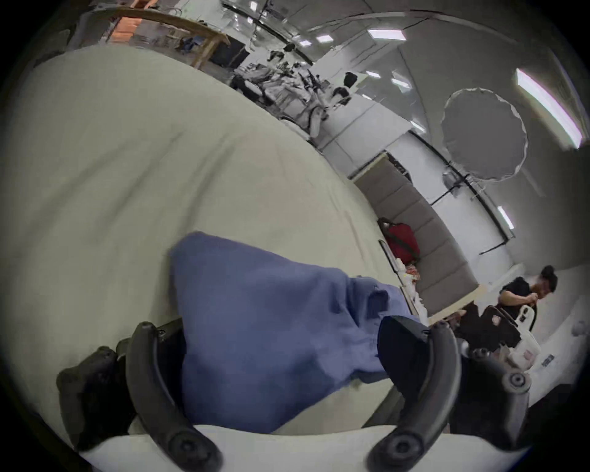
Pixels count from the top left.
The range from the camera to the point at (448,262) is 70.0 cm.
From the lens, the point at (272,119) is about 69.0 cm away.
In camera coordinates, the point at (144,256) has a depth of 8.3 cm.
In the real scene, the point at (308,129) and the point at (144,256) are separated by 280.0 cm, point to point.
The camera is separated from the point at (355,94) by 293.2 cm.
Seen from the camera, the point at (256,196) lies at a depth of 21.7 cm.
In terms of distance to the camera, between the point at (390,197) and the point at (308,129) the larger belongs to the point at (308,129).
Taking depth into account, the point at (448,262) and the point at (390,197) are 57.0 cm apart.
